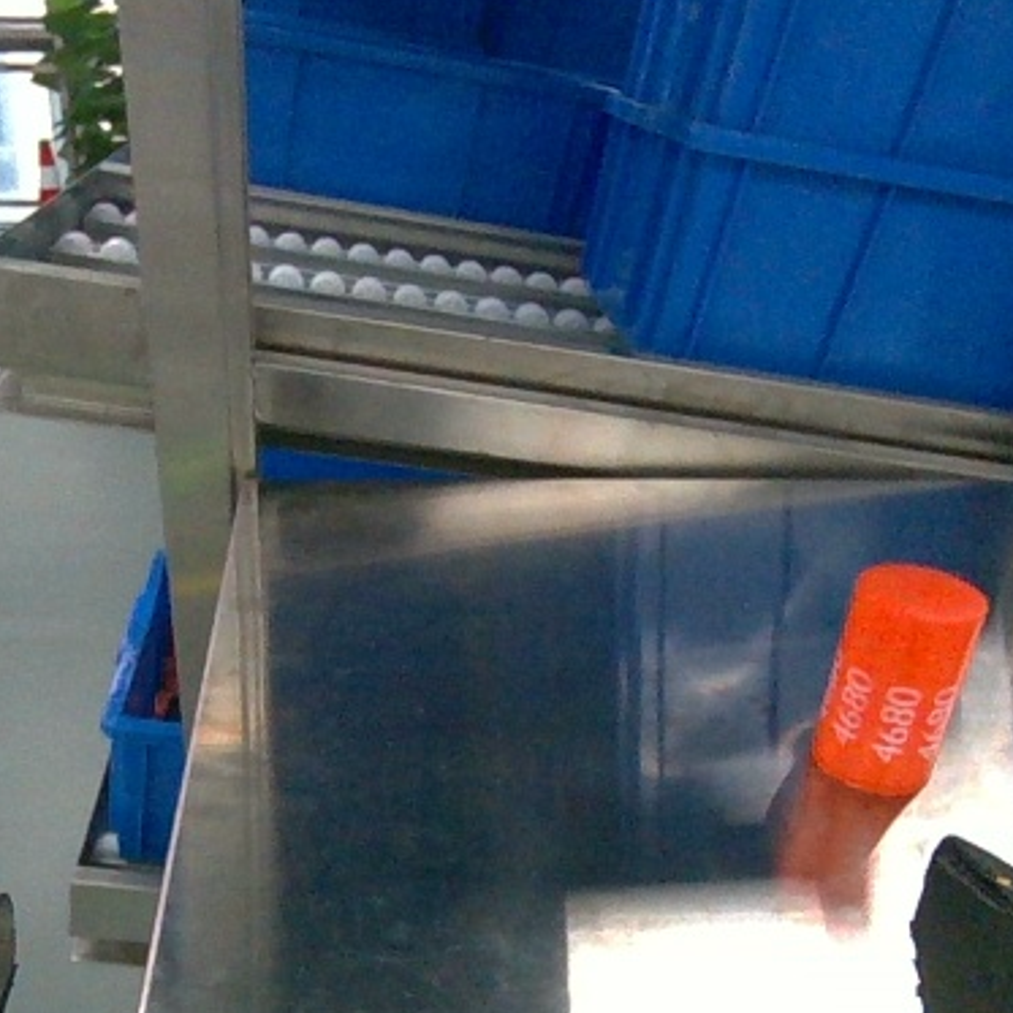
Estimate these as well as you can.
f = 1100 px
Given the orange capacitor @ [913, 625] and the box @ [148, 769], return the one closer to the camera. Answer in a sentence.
Between the orange capacitor @ [913, 625] and the box @ [148, 769], the lens is nearest to the orange capacitor.
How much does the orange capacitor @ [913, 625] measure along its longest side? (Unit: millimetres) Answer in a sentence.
Judging from the image, the orange capacitor @ [913, 625] is about 91 millimetres long.
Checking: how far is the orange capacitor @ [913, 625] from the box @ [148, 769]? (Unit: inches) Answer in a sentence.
As the crow flies, the orange capacitor @ [913, 625] to the box @ [148, 769] is 27.5 inches.
